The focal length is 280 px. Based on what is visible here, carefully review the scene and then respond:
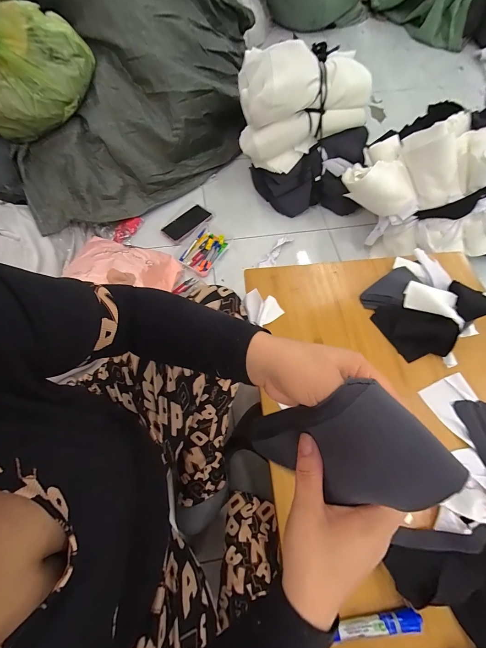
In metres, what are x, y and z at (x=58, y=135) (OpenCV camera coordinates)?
(-0.548, -0.563, 0.794)

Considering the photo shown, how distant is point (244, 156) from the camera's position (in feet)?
3.539

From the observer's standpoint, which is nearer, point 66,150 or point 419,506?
point 419,506

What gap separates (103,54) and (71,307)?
1.038 meters

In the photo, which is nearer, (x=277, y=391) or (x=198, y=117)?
(x=277, y=391)

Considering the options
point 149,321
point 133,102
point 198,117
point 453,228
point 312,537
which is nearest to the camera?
point 312,537

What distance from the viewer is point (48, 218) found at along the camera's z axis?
30.42 inches

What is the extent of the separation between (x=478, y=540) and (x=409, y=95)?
1721 millimetres

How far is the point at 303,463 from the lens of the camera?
0.740 ft

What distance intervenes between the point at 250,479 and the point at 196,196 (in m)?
0.891

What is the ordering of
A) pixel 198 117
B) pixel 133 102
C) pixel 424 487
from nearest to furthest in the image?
pixel 424 487, pixel 133 102, pixel 198 117

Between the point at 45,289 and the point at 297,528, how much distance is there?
290mm

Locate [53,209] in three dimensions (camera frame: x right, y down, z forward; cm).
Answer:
(-55.6, -33.7, 79.2)

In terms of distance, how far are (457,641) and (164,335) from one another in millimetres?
524

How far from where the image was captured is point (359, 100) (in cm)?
74.5

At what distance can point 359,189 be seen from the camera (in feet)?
2.471

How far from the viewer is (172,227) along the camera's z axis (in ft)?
2.983

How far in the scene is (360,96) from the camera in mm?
737

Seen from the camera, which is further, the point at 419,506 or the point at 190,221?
the point at 190,221

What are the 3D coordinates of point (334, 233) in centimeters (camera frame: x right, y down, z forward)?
(30.6, -30.7, 92.3)

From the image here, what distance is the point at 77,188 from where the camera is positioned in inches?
32.31

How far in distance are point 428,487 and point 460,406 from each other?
40.9 cm

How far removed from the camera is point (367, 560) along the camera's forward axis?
0.630 feet
